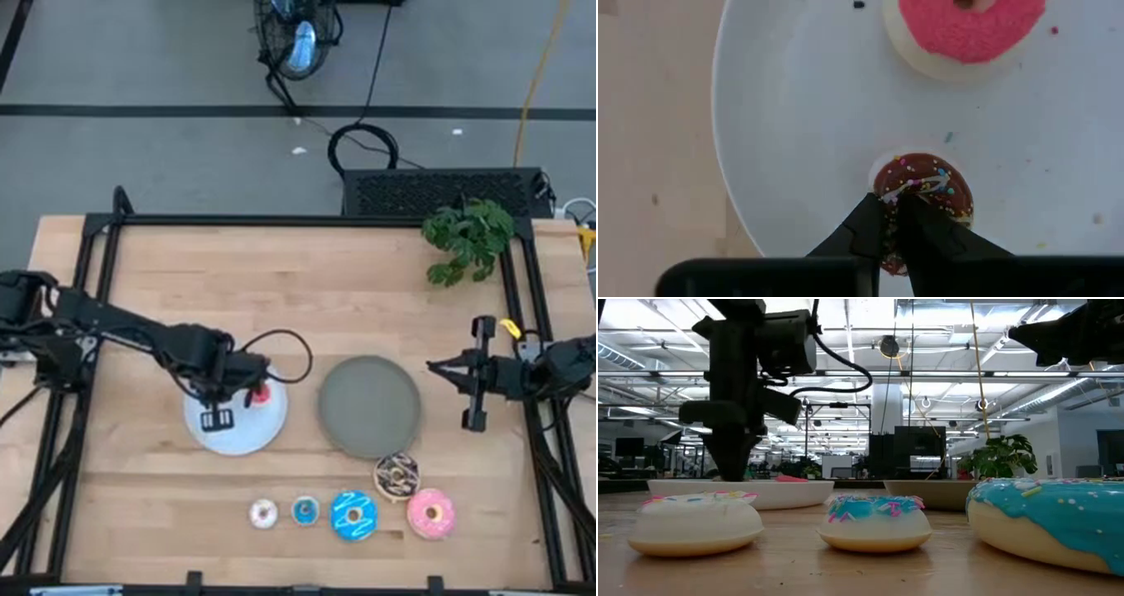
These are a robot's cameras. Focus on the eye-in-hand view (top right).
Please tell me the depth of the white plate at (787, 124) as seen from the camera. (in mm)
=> The depth is 110 mm.
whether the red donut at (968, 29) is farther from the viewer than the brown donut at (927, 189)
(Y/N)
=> N.
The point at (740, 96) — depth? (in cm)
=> 10.2 cm, roughly.
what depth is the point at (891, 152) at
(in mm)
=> Roughly 111 mm.
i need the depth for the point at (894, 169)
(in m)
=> Depth: 0.104 m.
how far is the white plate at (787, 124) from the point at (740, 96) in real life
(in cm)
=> Straight line: 2.0 cm.
